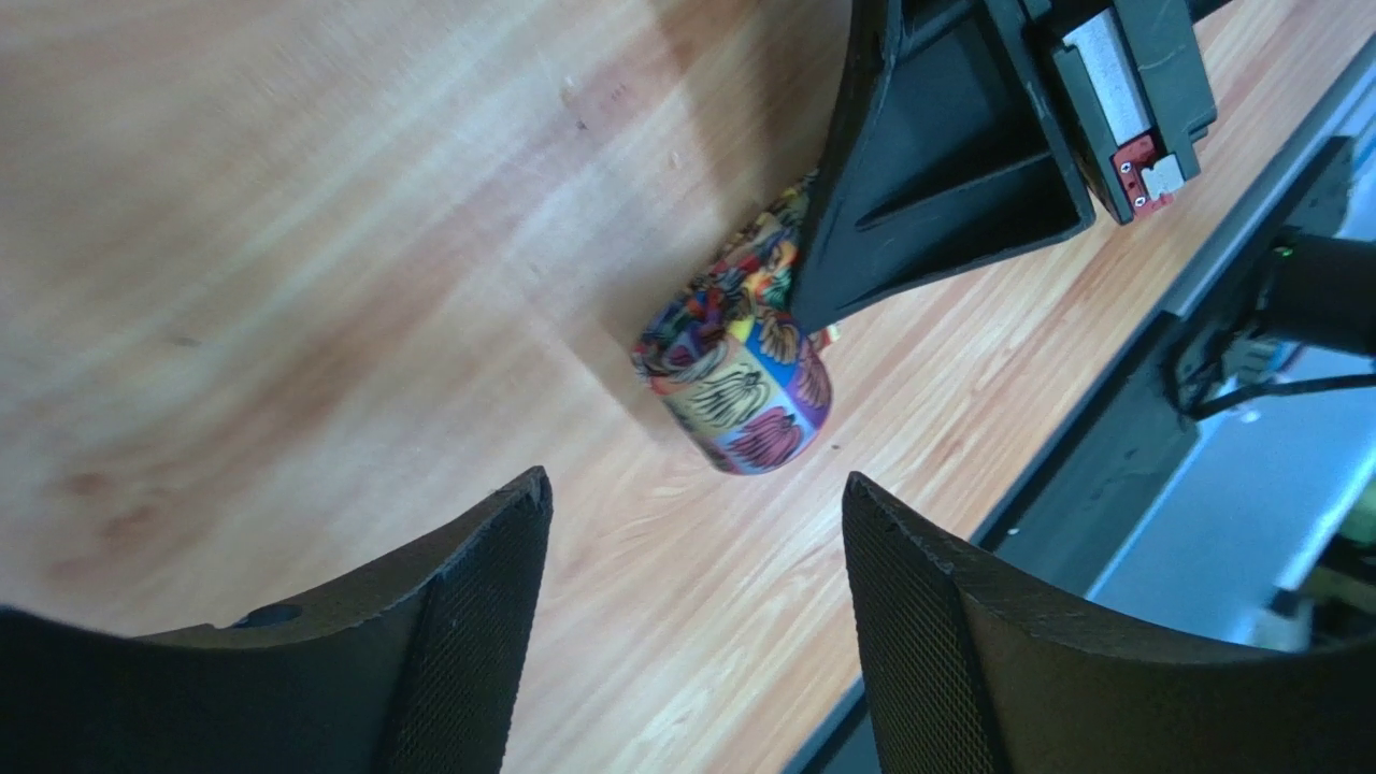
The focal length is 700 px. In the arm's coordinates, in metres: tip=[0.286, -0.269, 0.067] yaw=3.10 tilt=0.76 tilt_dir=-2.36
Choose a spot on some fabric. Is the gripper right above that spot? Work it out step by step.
Fabric: at (728, 363)
Spot straight below the gripper: (581, 401)
Gap right in the image ~ 0.025 m
Gap up in the image ~ 0.016 m
Image right, in the arm's axes = (cos(yaw), sin(yaw)) = (cos(3.10), sin(3.10)) = (-0.999, 0.042)
Image up, in the arm's axes = (-sin(yaw), cos(yaw)) = (-0.042, -0.999)
Move = gap right * image right + gap up * image up = 0.025 * (-0.999, 0.042) + 0.016 * (-0.042, -0.999) = (-0.026, -0.015) m
Goal = tip + move = (0.286, -0.269) + (-0.026, -0.015) = (0.260, -0.284) m
Length of the move = sqrt((-0.026)**2 + (-0.015)**2) = 0.030 m
Lined up (within 0.02 m)? 0.030 >= 0.02, so no
